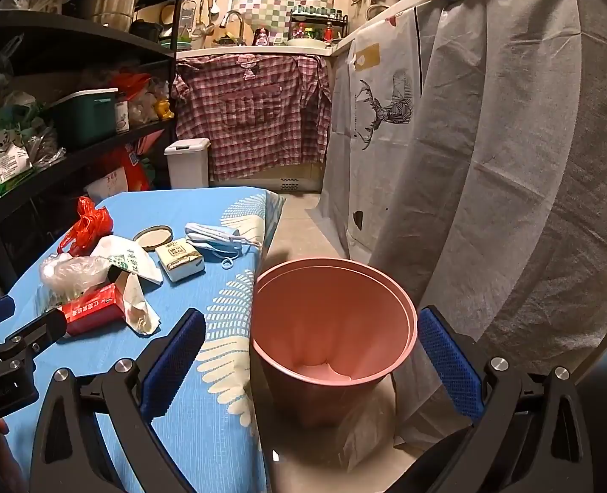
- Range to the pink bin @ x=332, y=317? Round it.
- 50cm
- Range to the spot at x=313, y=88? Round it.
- 110cm
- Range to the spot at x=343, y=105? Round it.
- 90cm
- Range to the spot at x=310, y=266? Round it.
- 46cm
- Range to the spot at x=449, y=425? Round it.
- 28cm
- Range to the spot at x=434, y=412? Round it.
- 31cm
